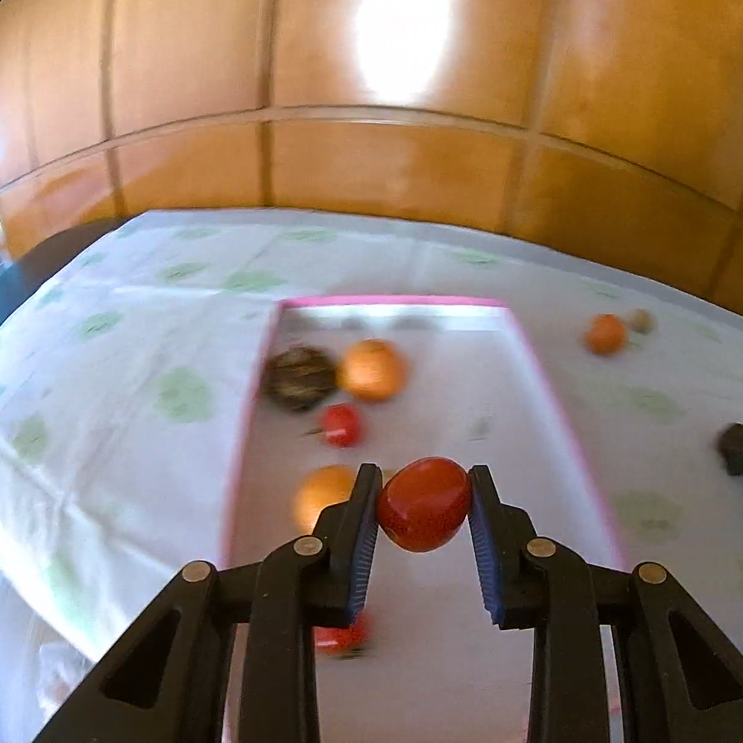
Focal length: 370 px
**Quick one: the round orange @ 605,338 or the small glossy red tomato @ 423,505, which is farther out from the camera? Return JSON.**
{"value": "round orange"}

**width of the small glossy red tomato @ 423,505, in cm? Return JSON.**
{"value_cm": 2.5}

